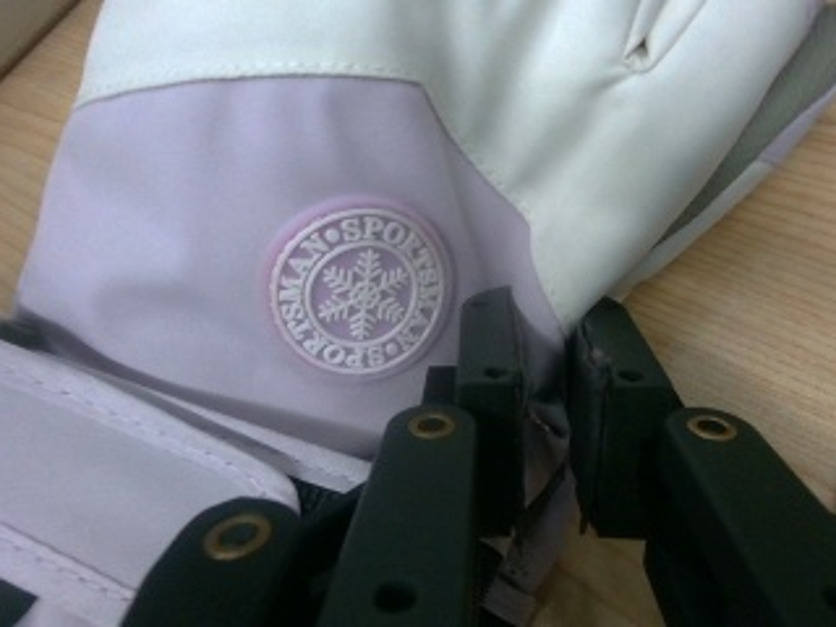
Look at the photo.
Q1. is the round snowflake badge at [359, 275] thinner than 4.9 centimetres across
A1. yes

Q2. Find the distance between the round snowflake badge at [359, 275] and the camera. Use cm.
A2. It's roughly 8.7 centimetres from the lens.

